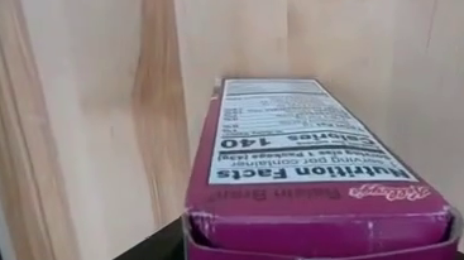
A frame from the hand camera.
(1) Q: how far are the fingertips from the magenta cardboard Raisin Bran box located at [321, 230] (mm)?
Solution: 53
